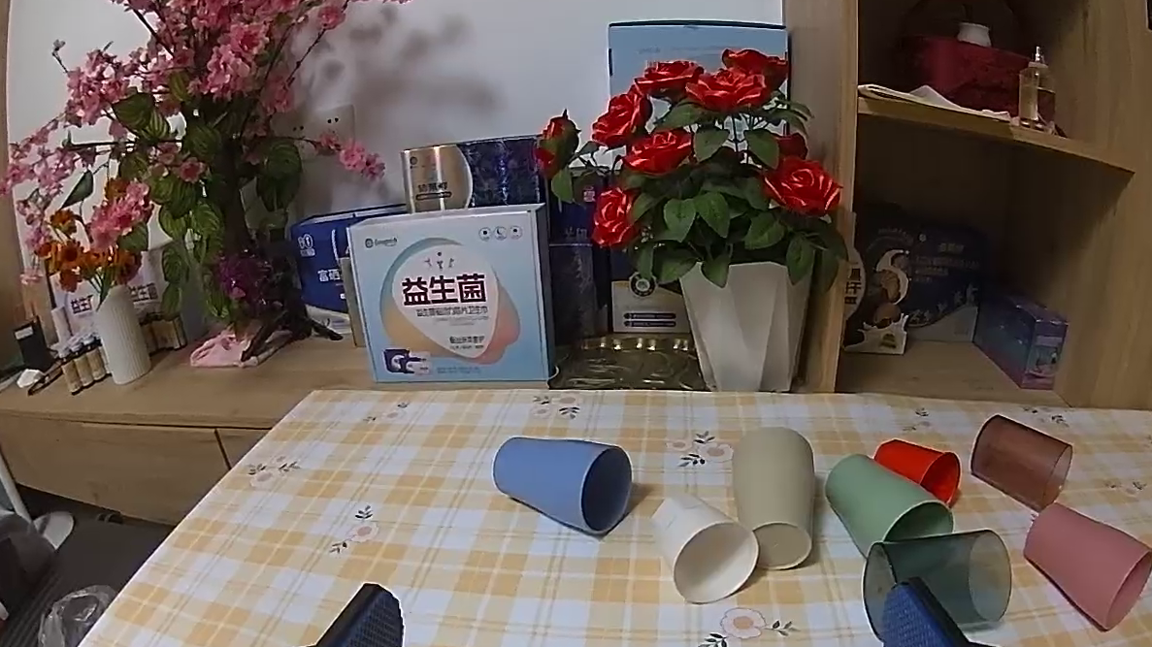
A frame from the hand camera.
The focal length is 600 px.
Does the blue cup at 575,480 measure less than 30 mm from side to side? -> No.
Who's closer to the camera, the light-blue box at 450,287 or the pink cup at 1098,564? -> The pink cup.
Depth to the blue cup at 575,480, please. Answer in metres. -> 0.451 m.
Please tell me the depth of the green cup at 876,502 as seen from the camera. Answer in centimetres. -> 42.1 cm.
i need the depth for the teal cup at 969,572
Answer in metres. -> 0.342 m.
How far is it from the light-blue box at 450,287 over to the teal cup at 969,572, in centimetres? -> 68.7 cm.
